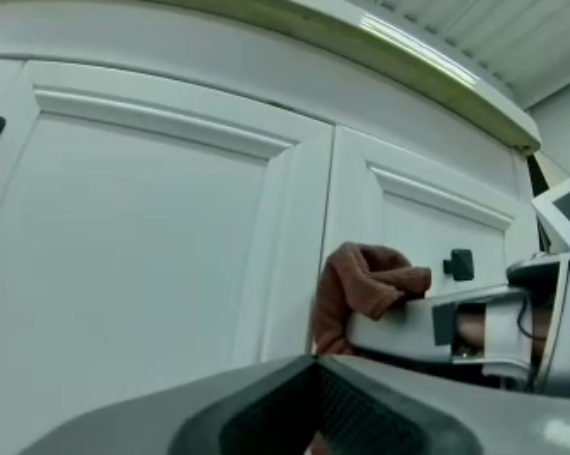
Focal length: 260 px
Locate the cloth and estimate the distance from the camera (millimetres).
(365,286), 134mm
